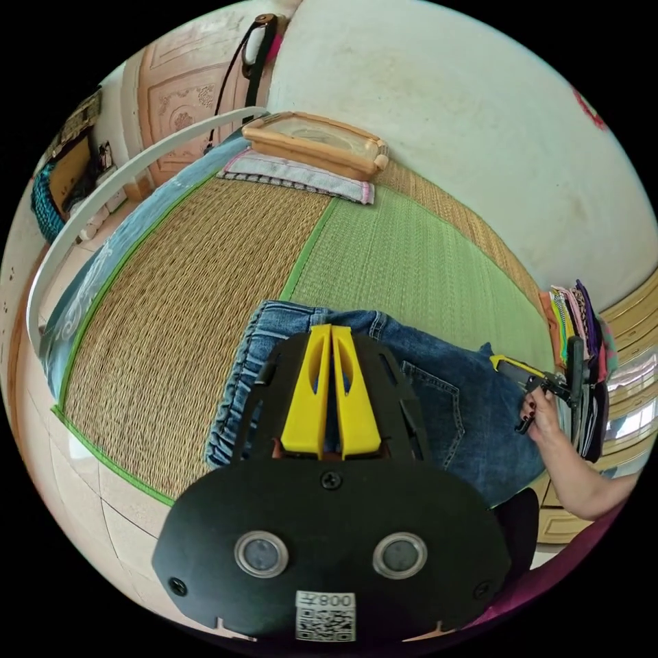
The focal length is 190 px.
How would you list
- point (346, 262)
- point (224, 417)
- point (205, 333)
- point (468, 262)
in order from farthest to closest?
point (468, 262)
point (346, 262)
point (205, 333)
point (224, 417)

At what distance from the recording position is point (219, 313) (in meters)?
0.294

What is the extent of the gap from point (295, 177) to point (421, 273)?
1.478 feet

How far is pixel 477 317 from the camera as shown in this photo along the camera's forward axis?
0.530 metres

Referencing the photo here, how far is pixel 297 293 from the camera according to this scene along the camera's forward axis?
35.0cm

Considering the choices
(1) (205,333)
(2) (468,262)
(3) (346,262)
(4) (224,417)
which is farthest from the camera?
(2) (468,262)

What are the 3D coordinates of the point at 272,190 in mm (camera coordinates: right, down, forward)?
(-164, -392, 422)

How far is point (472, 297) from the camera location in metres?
0.547

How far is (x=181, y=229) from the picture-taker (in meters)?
0.313

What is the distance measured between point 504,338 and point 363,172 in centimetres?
78.5

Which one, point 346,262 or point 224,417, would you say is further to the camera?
point 346,262

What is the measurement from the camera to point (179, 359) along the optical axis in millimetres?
251

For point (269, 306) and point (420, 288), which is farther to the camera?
point (420, 288)

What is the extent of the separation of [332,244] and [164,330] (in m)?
0.381

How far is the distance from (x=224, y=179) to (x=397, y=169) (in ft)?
2.560

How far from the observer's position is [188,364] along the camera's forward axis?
254 millimetres

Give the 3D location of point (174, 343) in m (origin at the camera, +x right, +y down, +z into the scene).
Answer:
(-0.261, 0.014, 0.254)

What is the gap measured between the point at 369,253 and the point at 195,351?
419mm

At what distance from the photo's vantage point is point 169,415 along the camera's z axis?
0.220 metres

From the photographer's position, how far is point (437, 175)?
73.0cm

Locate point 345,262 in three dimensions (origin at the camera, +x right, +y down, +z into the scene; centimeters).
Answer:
(2.9, -16.0, 40.8)

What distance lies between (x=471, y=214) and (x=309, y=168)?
97.2 cm

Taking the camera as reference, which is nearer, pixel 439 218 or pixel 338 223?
pixel 338 223
